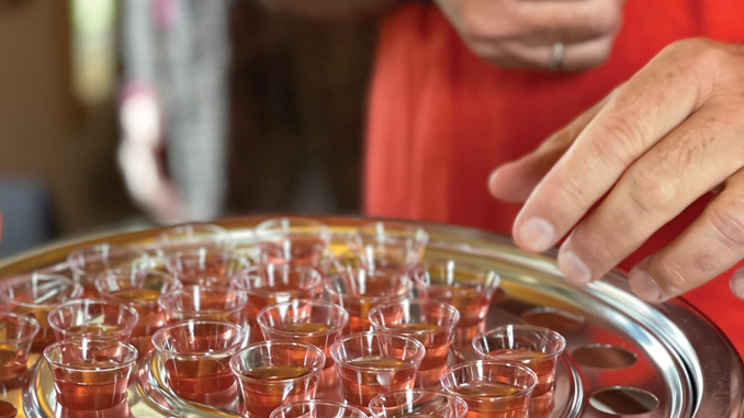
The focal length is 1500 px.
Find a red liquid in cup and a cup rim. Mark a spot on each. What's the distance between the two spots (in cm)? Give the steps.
Red liquid in cup: at (91, 385), depth ~ 54.9 cm
Cup rim: at (320, 402), depth ~ 53.5 cm
Offset in the image plane ~ 8.4 cm
Depth offset = 54.9 - 53.5 = 1.4 cm
Straight-line distance = sqrt(offset in the image plane**2 + depth offset**2) = sqrt(8.4**2 + 1.4**2) = 8.5 cm
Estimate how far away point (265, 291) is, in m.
0.629
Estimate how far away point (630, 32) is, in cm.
69.3
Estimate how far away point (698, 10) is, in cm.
67.2
